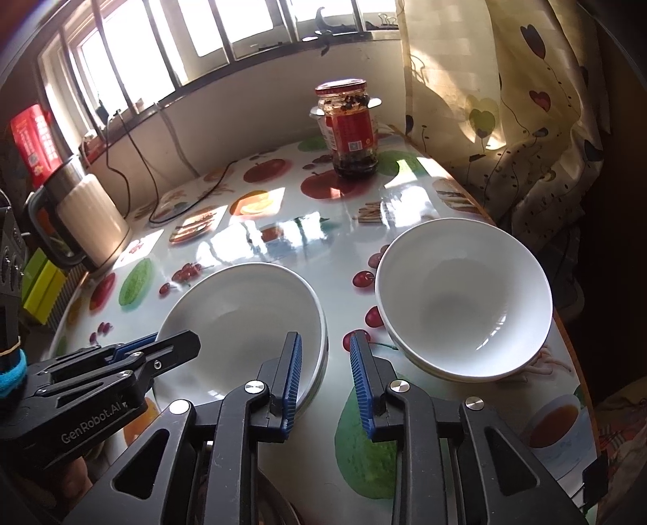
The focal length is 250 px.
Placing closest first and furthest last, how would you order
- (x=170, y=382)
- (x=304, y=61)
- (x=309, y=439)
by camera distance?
1. (x=170, y=382)
2. (x=309, y=439)
3. (x=304, y=61)

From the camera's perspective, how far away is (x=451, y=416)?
6.4 centimetres

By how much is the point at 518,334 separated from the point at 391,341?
0.09m

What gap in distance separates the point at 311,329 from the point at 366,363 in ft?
0.15

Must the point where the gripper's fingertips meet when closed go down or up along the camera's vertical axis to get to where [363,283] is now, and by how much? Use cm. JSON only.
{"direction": "up", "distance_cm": 2.9}

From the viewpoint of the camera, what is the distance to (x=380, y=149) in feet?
1.22

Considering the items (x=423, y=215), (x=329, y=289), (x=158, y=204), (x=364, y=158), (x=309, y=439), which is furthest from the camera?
(x=158, y=204)

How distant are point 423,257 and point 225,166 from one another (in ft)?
1.61

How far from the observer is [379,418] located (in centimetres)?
6.8

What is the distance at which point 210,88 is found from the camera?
1.251 feet

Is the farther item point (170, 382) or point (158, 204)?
point (158, 204)

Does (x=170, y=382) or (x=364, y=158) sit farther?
(x=364, y=158)

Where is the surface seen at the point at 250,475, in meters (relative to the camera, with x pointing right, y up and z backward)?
(-0.017, -0.048, -0.043)

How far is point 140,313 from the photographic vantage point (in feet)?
0.83

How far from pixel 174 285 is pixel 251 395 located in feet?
0.84

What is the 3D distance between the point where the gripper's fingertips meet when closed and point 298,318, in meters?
0.02

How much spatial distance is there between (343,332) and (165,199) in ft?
1.74

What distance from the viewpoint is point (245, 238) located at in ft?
0.96

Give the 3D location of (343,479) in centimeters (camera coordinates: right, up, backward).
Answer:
(1.3, -13.0, -11.7)

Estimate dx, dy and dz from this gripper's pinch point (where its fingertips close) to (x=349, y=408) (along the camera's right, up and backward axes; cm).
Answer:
(1.6, -5.3, -1.9)

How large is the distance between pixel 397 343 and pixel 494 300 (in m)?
0.09

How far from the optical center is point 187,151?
47.9 centimetres

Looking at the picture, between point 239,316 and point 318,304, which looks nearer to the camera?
point 318,304

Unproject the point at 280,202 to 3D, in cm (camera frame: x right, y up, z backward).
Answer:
(-5.7, 9.7, -32.4)

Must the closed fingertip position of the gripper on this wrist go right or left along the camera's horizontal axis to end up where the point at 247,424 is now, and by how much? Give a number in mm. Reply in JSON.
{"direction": "left", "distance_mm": 23}

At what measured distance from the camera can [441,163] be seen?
0.40 metres

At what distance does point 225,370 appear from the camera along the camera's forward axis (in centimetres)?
15.1
